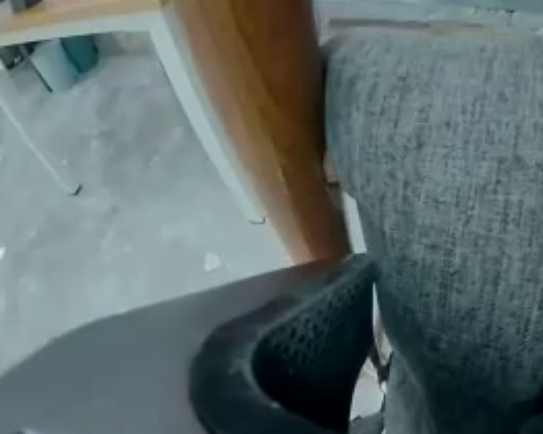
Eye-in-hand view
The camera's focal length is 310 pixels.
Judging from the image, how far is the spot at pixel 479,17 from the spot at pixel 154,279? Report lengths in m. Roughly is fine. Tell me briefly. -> Looks like 1.8 m.
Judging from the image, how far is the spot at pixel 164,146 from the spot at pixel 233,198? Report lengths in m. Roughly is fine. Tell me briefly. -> Looks like 0.5 m.
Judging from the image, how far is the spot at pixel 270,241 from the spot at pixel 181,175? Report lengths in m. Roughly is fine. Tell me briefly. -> Looks like 0.5 m.
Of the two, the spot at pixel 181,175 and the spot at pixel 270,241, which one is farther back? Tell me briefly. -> The spot at pixel 181,175, I'd say.
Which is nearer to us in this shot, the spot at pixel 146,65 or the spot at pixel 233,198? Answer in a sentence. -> The spot at pixel 233,198 is closer.
